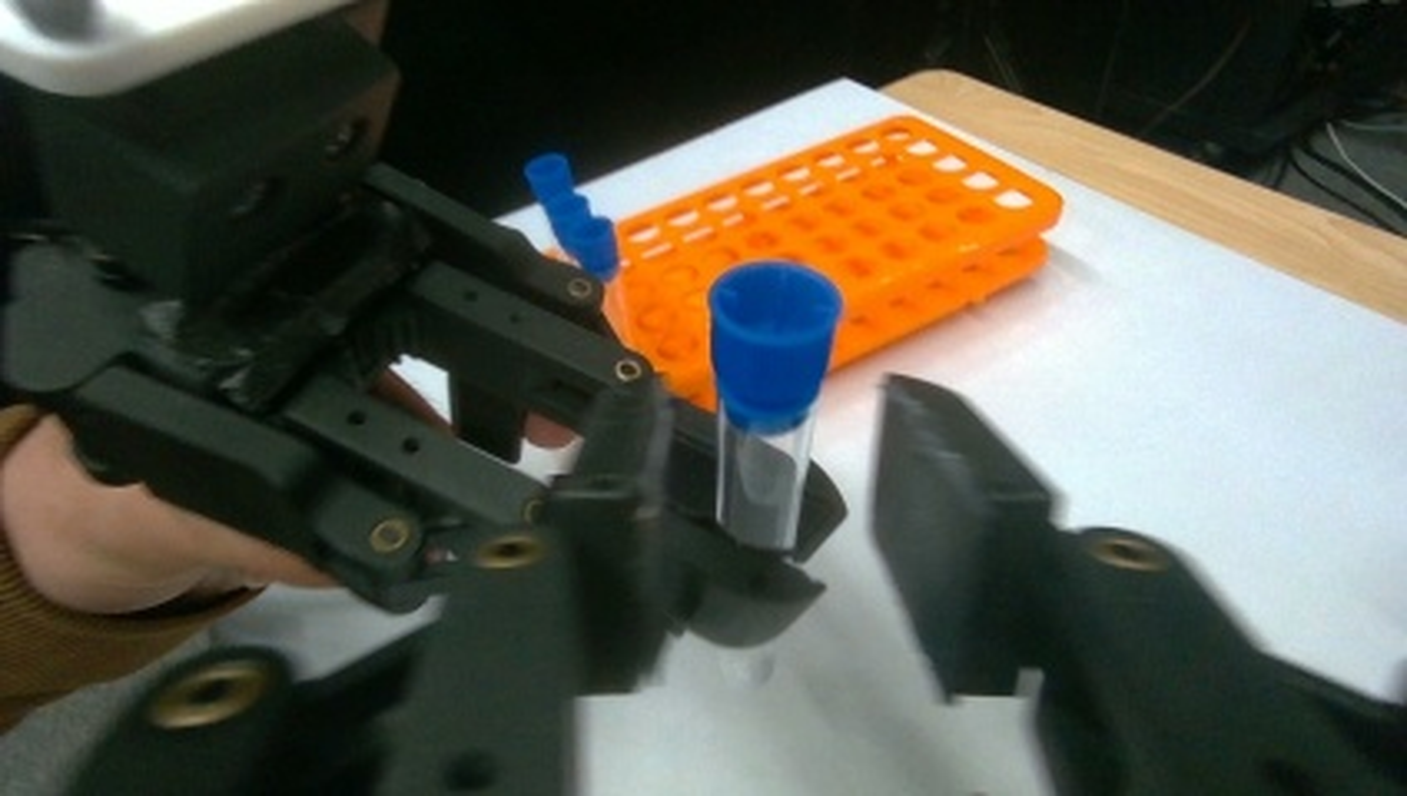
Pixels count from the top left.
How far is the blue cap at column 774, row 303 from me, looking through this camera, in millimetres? The camera is separated from the blue cap at column 774, row 303 by 90 mm.
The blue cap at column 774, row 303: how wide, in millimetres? Edge to edge, the blue cap at column 774, row 303 spans 14 mm.
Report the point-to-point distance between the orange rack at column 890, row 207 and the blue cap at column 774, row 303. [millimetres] A string stretched from the orange rack at column 890, row 207 to the blue cap at column 774, row 303 would measure 285 mm.
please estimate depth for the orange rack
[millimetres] The depth of the orange rack is 351 mm.
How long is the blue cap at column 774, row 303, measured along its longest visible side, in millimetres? In the real world, the longest dimension of the blue cap at column 774, row 303 is about 21 mm.
